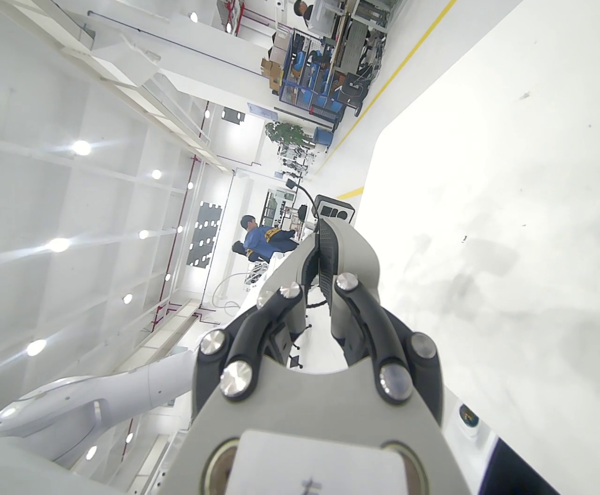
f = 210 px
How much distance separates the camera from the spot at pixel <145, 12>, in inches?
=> 144.7 inches
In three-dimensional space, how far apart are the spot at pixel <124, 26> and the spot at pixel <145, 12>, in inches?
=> 17.5 inches
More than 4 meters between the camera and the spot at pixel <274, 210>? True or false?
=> true
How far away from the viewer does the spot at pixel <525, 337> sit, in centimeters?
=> 22.1 centimeters
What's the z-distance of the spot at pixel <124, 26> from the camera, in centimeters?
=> 364.3 centimeters
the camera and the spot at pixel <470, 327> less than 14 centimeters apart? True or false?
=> false
